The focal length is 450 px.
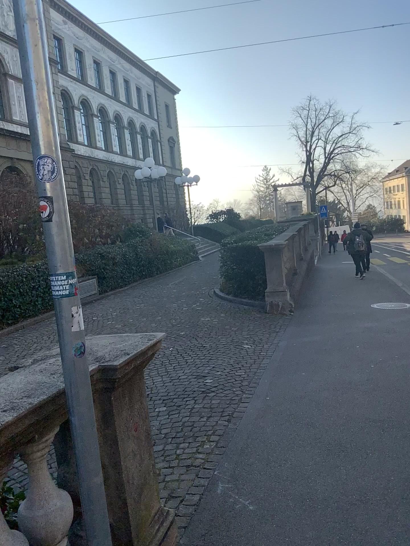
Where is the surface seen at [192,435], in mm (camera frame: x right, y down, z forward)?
(-94, 1339, 3611)

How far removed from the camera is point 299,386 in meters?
4.42

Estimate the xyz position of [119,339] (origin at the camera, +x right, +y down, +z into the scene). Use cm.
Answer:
(-39, 33, 208)

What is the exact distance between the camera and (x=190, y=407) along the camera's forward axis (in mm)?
4215

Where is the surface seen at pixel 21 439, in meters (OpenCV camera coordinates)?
(-0.60, 0.56, 1.48)

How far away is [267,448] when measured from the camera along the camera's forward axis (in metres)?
3.24

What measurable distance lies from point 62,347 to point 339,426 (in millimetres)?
2822

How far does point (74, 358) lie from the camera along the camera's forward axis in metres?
1.35

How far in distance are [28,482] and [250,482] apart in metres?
1.56

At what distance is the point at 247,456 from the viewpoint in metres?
3.14

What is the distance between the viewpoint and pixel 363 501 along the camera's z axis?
2.53 metres

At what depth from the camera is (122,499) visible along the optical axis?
1997 mm

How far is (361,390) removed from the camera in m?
4.21

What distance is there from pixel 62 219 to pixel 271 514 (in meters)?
2.02

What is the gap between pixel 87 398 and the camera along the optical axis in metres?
1.40

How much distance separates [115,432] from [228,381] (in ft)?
9.80
